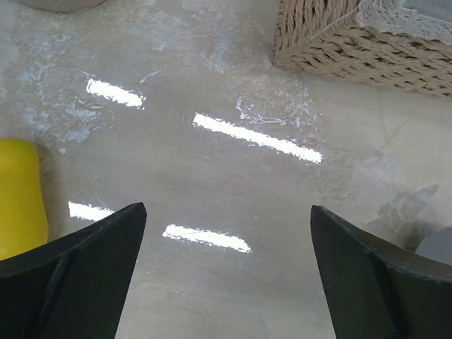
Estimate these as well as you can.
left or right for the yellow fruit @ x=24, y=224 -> Left, no doubt.
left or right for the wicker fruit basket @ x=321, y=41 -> Right, no doubt.
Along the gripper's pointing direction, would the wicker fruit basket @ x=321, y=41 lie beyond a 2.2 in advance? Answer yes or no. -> yes
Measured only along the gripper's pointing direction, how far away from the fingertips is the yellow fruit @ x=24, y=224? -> 0.024 m or so.
